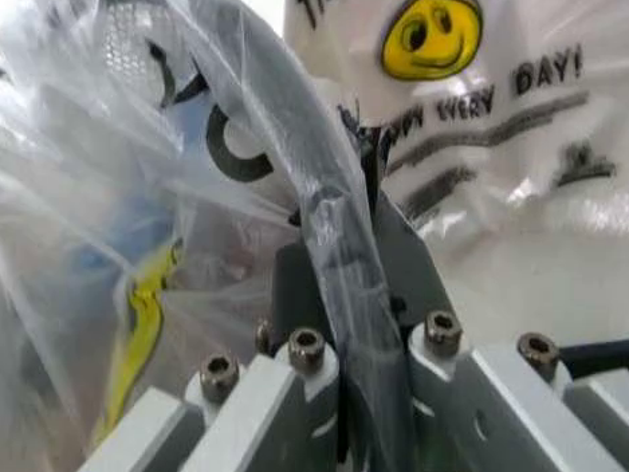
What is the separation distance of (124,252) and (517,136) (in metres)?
0.331

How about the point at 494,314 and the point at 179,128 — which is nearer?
the point at 179,128

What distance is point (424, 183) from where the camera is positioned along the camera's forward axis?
1.513 feet

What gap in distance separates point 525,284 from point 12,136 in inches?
18.74

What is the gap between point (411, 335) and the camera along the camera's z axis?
0.311 ft

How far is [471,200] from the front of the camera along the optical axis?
449 mm

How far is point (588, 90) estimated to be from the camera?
1.065 ft

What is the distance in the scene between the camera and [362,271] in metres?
0.099

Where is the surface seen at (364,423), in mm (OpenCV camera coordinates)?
(10, 29, 92)

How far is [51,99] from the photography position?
147 mm

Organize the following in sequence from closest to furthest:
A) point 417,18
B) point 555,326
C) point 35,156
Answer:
point 35,156 → point 417,18 → point 555,326

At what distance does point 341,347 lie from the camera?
9.5cm

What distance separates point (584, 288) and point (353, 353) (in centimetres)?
45.1

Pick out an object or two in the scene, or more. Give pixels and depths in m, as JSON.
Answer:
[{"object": "garbage bag", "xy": [67, 239], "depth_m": 0.166}]

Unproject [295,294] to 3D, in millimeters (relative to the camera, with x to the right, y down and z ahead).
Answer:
(-5, 10, 105)

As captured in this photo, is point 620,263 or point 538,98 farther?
point 620,263

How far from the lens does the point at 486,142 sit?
1.295ft

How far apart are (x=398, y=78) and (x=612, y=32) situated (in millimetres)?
172
